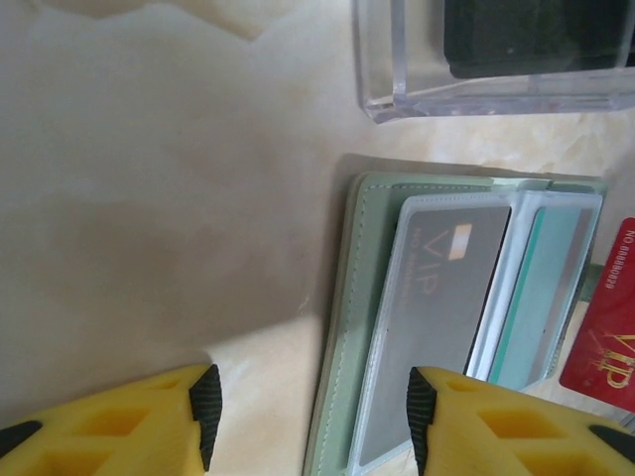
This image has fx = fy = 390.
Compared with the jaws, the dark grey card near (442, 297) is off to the right.
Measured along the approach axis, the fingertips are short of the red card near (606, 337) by 78 mm.
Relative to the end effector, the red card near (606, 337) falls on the right.
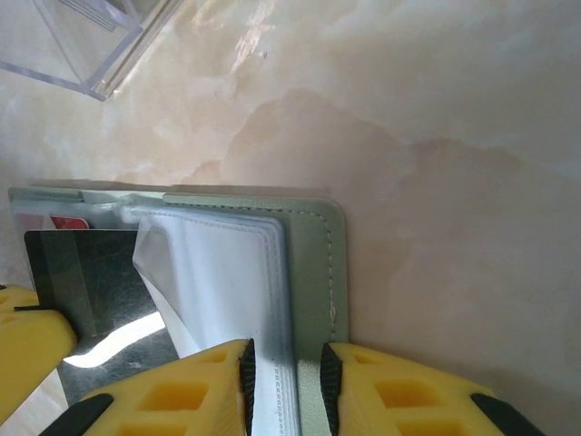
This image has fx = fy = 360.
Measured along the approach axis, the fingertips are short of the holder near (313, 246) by 7 mm.
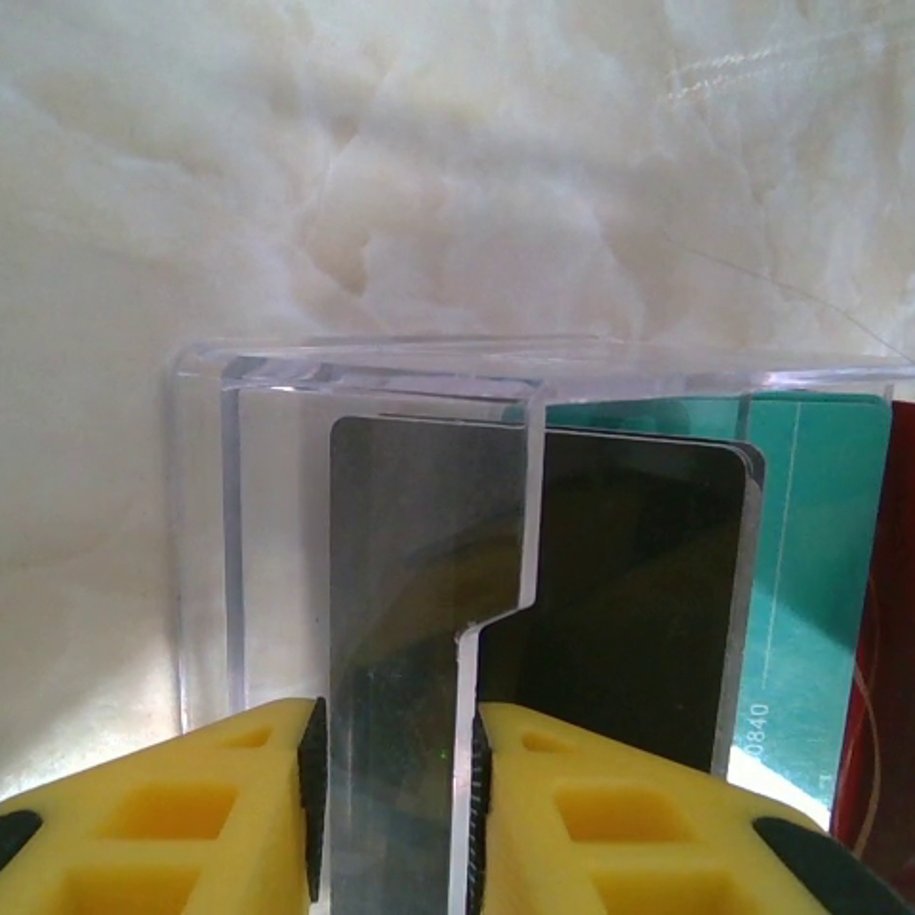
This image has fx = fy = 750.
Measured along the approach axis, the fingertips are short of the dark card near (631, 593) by 7 mm.
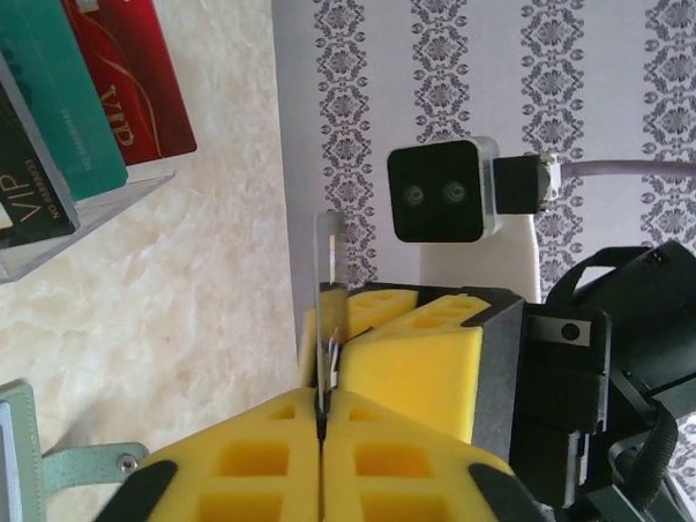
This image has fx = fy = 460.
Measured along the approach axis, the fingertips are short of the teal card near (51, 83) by 124 mm.
